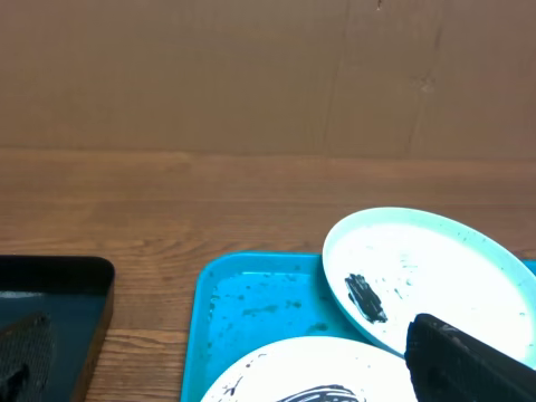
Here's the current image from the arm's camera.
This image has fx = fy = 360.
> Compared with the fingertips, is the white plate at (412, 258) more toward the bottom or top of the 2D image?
top
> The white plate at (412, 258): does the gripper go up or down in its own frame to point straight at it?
down
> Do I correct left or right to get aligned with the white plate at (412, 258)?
right
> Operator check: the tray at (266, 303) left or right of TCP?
right
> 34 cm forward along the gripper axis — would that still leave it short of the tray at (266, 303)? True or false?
false
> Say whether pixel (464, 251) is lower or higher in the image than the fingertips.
higher
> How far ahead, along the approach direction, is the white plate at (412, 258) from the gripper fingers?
22.5 cm
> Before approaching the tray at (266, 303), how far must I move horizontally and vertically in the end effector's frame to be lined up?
right: 3.1 cm, then down: 15.0 cm
